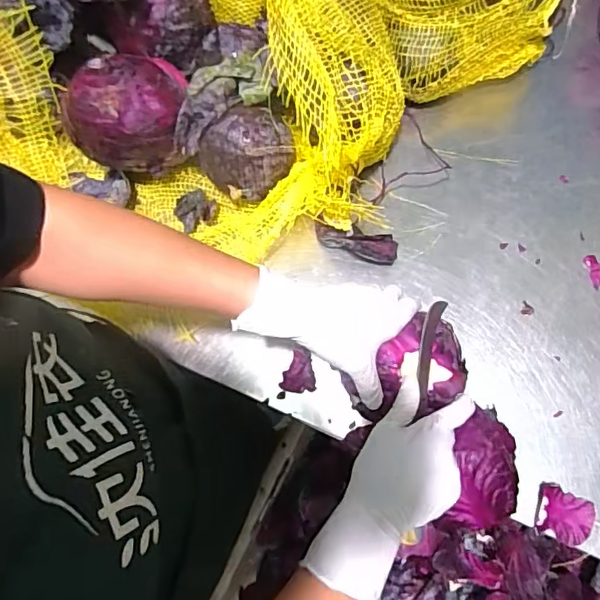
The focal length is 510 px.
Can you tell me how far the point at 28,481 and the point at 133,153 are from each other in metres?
0.373

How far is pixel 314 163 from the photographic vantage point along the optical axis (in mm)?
558

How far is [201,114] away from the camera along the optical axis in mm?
558

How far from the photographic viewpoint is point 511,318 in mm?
542

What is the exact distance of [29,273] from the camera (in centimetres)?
36.8

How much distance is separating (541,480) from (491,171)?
0.358 meters

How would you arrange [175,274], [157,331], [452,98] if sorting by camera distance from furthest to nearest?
[452,98]
[157,331]
[175,274]

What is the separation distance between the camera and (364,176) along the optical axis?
618 millimetres

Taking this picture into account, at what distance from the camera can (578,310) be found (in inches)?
21.20

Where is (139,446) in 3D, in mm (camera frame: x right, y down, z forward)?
(-94, 87, 329)

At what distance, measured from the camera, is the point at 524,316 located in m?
0.540

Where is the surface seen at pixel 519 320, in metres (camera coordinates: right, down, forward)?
(0.247, 0.022, 0.539)

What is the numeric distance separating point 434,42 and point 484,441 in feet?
1.472

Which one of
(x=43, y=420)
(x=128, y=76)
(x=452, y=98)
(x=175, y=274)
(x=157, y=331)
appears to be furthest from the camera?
(x=452, y=98)

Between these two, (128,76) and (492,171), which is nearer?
(128,76)

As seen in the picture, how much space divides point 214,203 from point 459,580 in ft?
1.893

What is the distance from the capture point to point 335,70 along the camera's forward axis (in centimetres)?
48.3

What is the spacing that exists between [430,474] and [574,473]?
8.16 inches

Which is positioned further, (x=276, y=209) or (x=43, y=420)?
(x=276, y=209)

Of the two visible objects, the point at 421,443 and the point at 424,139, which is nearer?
the point at 421,443

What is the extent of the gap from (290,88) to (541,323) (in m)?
0.363

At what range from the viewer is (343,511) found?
390 millimetres

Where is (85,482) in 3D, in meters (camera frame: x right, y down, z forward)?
(-0.111, 0.096, 0.294)
